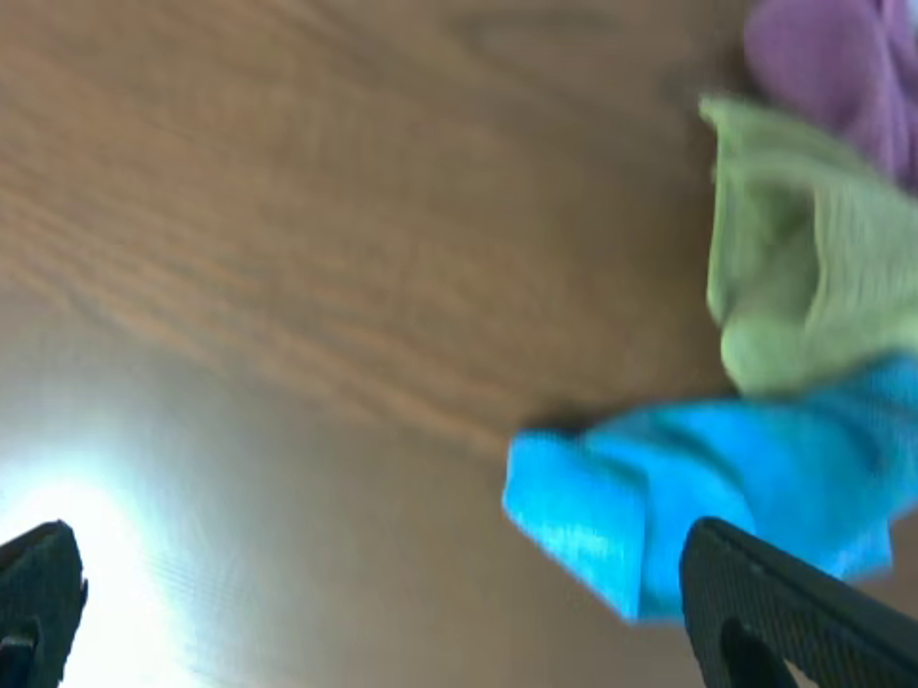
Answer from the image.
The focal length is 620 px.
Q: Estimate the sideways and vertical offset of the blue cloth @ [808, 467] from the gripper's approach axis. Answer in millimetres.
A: right by 230 mm, then down by 125 mm
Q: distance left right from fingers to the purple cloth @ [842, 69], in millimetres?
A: right by 258 mm
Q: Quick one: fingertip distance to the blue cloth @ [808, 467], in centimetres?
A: 32.9 cm
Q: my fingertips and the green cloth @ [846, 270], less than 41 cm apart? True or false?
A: true
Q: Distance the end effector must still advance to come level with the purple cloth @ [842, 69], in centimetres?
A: 30.1 cm
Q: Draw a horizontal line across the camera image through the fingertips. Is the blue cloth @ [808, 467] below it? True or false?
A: false
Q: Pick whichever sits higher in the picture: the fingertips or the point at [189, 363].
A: the point at [189, 363]
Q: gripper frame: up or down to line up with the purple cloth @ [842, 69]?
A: up
